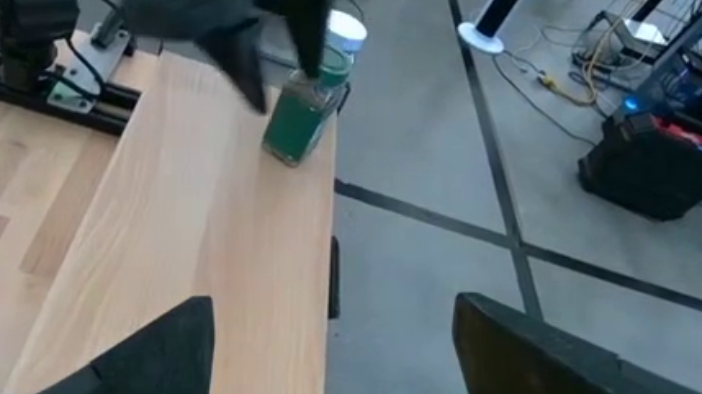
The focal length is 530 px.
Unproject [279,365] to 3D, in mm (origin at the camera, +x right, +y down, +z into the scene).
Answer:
(-51, 119, 365)

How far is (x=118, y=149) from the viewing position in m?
0.43

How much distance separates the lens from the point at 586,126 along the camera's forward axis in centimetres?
308.1

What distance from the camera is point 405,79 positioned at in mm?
2663

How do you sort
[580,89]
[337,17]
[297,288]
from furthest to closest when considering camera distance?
[580,89] → [337,17] → [297,288]

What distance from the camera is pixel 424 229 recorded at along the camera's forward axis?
6.505 ft

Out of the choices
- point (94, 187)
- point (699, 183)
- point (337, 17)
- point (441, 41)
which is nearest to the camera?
point (337, 17)

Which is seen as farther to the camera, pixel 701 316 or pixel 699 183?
pixel 699 183

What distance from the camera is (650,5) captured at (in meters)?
3.87

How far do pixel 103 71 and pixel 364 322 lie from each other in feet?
3.69

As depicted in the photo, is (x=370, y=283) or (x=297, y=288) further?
(x=370, y=283)

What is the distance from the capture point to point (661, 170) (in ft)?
8.25

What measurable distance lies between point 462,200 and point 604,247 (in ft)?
2.25

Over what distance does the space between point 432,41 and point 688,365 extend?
193.7 cm

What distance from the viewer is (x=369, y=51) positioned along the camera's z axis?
2.71 m

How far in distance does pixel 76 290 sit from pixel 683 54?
3.37m

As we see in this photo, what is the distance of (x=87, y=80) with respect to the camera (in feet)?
2.09

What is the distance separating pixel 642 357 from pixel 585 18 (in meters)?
3.00

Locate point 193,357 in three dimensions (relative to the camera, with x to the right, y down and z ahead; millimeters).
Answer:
(-27, 27, 87)

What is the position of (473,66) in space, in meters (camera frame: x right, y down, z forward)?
(0.653, -0.707, 3.047)

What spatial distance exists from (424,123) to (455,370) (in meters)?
1.21

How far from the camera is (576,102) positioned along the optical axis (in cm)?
324.2

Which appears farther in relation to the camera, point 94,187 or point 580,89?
point 580,89
